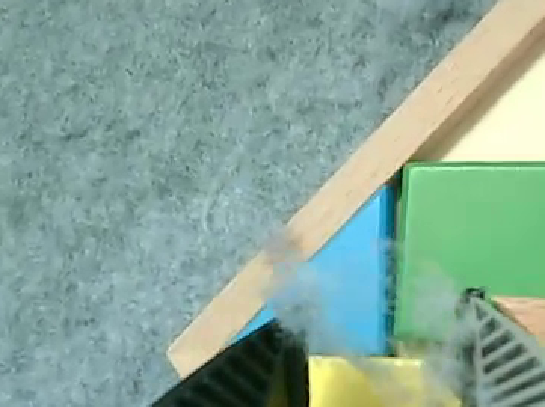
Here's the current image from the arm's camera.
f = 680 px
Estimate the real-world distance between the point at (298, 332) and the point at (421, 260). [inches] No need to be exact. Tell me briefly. As the crow flies, the point at (298, 332) to the point at (421, 260) is 1 in.
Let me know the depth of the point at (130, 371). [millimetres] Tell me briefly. From the lens, the point at (130, 371) is about 159 mm away.
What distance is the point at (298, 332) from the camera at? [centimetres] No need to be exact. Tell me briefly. From the viewpoint of this photo, the point at (298, 332) is 12 cm away.
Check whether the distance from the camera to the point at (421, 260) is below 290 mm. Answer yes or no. Yes
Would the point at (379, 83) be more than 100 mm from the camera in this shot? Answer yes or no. Yes
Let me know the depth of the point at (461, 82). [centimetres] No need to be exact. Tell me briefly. The depth of the point at (461, 82) is 14 cm.
